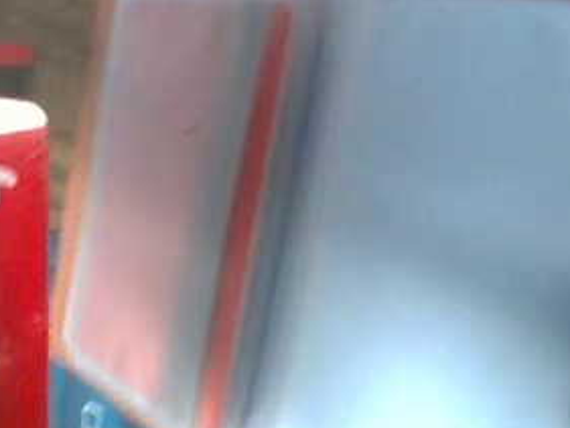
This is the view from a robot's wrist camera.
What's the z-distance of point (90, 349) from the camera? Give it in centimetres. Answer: Looking through the camera, point (90, 349) is about 19 cm away.
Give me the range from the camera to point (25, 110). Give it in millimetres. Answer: From the lens, point (25, 110) is about 91 mm away.
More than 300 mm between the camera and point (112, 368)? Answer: no
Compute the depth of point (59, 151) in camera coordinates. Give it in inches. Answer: The estimated depth of point (59, 151) from the camera is 9 in.
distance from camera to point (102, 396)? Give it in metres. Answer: The distance from the camera to point (102, 396) is 0.20 m.
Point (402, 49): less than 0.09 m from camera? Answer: no
